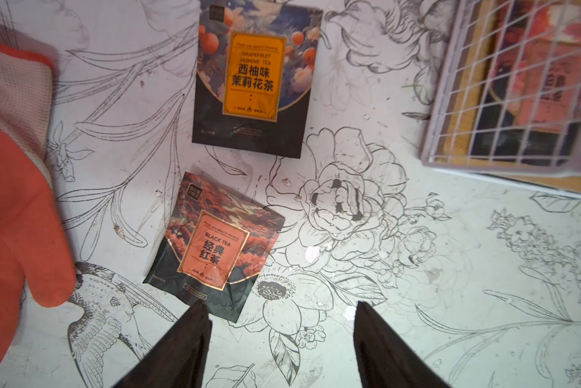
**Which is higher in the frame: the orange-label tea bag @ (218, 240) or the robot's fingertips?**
the orange-label tea bag @ (218, 240)

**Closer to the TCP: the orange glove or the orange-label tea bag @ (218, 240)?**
orange-label tea bag

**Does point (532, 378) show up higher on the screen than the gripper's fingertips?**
no

